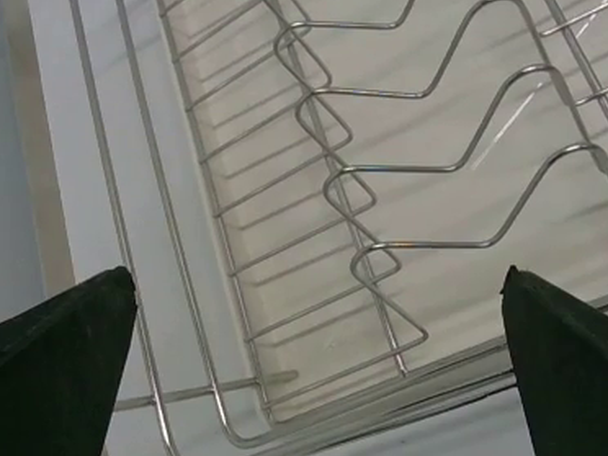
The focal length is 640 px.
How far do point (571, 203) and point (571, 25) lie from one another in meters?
0.074

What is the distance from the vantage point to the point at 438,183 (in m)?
0.272

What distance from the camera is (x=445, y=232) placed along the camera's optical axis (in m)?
0.268

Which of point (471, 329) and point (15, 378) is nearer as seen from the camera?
point (15, 378)

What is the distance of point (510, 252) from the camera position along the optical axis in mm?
255

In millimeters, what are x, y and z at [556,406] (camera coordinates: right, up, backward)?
(45, -32, -113)

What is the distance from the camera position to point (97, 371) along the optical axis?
0.432 ft

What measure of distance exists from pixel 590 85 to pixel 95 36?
298 mm

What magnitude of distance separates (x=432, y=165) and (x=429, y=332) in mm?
71

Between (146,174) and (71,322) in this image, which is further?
(146,174)

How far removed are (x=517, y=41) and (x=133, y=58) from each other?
0.744 feet

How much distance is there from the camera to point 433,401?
270 millimetres

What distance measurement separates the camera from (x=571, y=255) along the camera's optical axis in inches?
9.64

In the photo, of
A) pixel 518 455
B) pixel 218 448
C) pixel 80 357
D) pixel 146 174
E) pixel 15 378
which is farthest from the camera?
pixel 146 174

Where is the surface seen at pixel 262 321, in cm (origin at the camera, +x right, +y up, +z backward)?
(-2.0, -4.6, -31.9)

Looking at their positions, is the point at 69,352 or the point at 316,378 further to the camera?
the point at 316,378

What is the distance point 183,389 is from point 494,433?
15.7 cm

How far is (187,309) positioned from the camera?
1.115 ft

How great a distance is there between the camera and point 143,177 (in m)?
0.368

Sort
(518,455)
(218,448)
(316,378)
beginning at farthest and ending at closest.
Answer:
(218,448) → (316,378) → (518,455)

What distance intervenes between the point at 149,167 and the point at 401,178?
0.156 meters

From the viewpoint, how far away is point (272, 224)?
32.4 centimetres

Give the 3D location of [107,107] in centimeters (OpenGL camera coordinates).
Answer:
(-11.8, 7.3, -39.0)
